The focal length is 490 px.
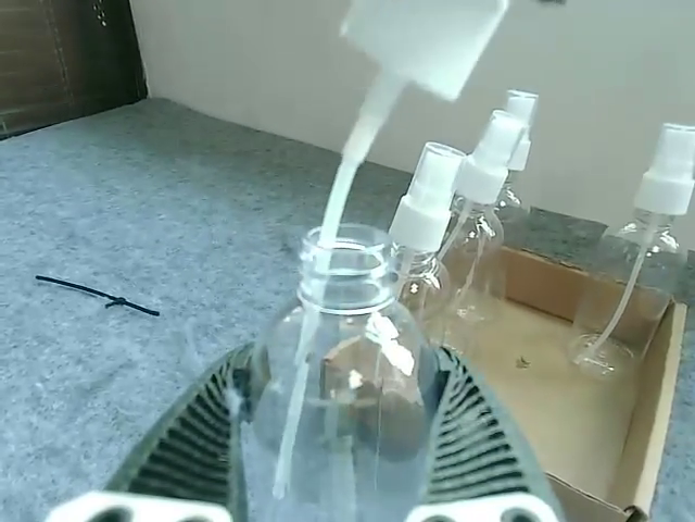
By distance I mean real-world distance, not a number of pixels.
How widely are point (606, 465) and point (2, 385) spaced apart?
0.327 meters

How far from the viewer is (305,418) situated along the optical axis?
11.1cm

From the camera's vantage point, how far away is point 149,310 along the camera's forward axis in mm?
331

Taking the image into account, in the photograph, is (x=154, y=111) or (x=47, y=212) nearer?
(x=47, y=212)

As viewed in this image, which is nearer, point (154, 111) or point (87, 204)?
point (87, 204)

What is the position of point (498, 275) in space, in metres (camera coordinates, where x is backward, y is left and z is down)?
(-0.343, -0.097, 0.010)

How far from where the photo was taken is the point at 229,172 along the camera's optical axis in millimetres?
516

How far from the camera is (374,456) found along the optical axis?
11.4 cm

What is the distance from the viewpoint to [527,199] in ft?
1.546

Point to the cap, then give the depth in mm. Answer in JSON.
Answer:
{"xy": [425, 38], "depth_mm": 96}

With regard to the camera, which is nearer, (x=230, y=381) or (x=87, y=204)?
(x=230, y=381)

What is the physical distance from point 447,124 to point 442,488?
44.2cm

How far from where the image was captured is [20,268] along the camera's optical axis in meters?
0.370

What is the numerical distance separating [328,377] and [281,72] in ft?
1.715

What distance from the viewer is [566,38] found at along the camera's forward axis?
15.64 inches

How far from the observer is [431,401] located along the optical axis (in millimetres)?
111

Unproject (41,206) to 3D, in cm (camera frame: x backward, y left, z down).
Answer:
(-44.8, 29.0, -5.1)

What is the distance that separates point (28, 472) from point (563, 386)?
28.1cm

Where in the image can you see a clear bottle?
(348, 314)
